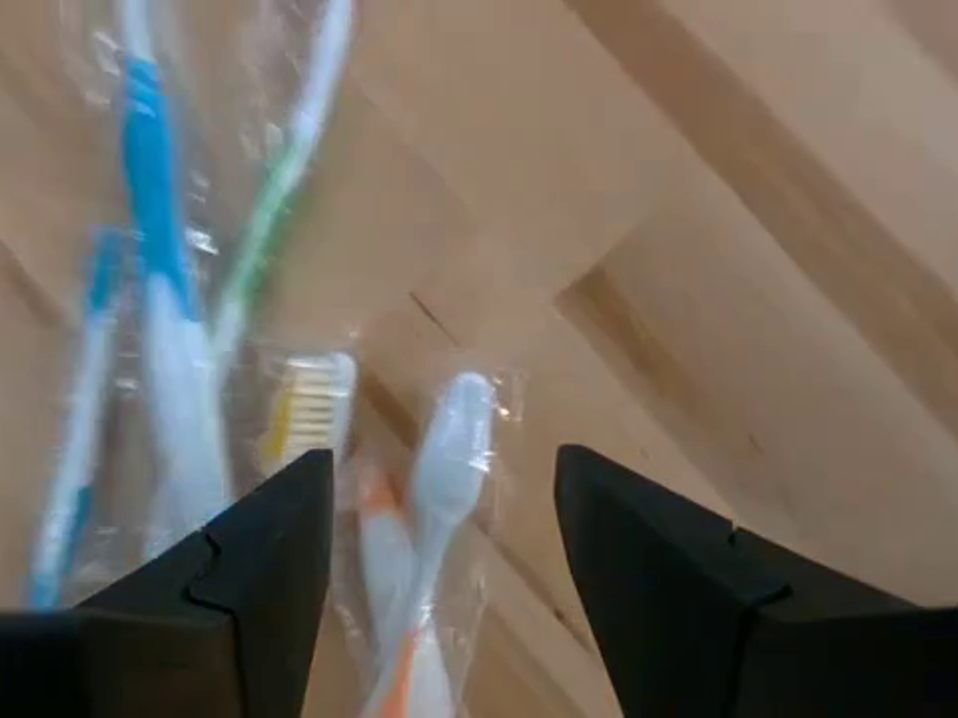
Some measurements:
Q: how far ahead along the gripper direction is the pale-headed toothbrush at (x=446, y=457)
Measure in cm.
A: 3.0 cm.
